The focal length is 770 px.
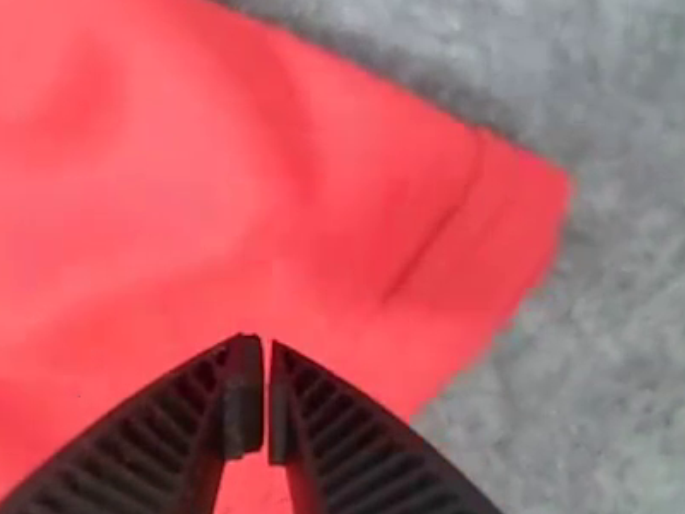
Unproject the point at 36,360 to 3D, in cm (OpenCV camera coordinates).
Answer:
(-6.1, 2.1, 15.2)

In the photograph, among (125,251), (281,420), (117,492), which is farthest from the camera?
(125,251)

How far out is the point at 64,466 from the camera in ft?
0.31

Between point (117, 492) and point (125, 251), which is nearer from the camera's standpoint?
point (117, 492)

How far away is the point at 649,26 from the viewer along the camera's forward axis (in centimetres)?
13.1

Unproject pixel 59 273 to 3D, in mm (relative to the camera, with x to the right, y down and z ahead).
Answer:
(-54, 3, 144)

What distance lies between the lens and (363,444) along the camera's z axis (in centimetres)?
10.5

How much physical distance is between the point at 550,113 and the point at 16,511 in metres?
0.10

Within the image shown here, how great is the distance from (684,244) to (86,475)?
0.12m

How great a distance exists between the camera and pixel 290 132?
0.440 feet

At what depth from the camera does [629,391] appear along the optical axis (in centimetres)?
16.6

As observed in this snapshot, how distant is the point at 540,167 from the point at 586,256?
22 millimetres

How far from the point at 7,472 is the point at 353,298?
0.08 metres

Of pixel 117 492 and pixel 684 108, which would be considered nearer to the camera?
pixel 117 492

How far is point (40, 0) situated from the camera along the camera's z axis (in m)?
0.13

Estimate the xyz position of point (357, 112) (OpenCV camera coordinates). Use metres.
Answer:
(0.003, -0.025, 0.135)

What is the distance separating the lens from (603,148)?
5.55 inches

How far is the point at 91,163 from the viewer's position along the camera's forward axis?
136 millimetres

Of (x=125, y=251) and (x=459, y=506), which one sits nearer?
(x=459, y=506)

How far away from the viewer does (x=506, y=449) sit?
6.76 inches

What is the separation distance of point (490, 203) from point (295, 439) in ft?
0.19

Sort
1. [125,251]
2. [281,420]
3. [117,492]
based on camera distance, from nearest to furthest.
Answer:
1. [117,492]
2. [281,420]
3. [125,251]
